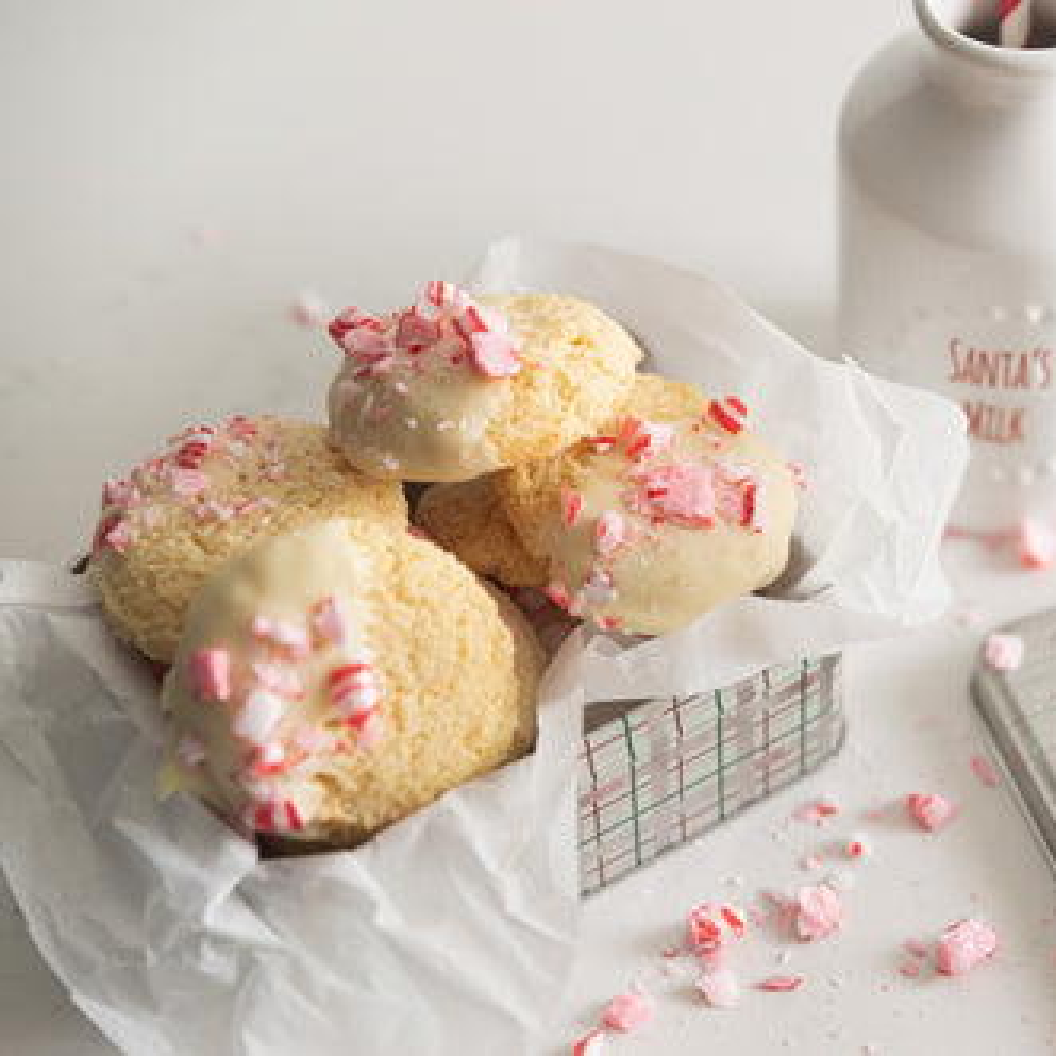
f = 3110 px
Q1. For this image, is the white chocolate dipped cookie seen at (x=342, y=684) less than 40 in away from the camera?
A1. Yep.

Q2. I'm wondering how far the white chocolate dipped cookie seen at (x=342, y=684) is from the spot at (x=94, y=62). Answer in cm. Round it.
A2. Approximately 28 cm.

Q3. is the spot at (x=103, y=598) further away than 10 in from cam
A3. Yep.

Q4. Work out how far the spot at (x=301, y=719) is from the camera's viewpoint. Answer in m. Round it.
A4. Estimated at 0.51 m.

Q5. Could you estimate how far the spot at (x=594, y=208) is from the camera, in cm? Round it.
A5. Approximately 71 cm.

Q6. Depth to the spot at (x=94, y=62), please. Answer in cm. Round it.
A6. Maybe 74 cm.

